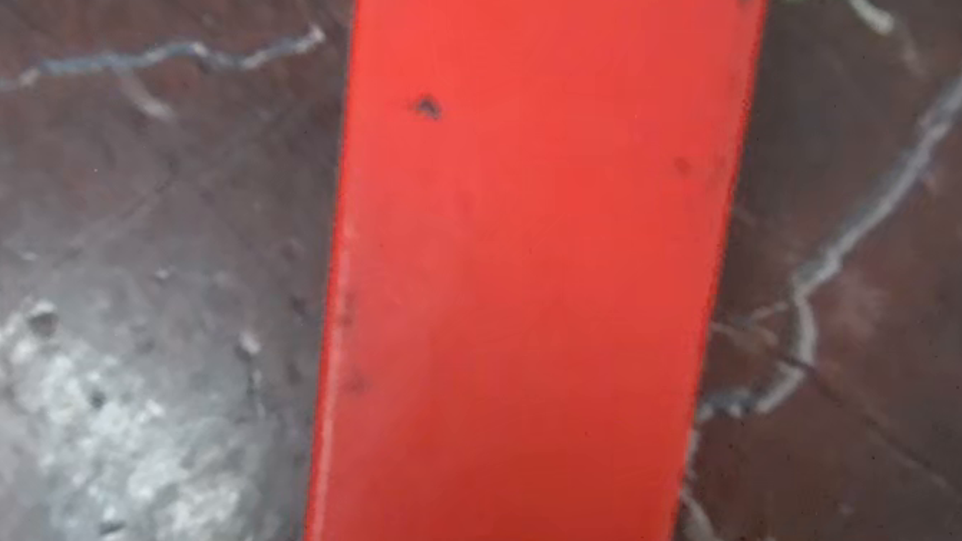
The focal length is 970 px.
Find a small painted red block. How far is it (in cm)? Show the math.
Pixel: (556, 33)
Endpoints: (329, 289), (706, 338)
Size in pixels = sqrt((706 - 329)^2 + (338 - 289)^2) = 380 px
Actual size ≈ 2.9 cm
Distance from the camera = focal length * actual size / size in pixels = 970 * 2.9 / 380 = 7.4 cm
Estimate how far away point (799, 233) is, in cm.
8.6
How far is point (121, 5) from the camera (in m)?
0.09
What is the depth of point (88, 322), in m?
0.09
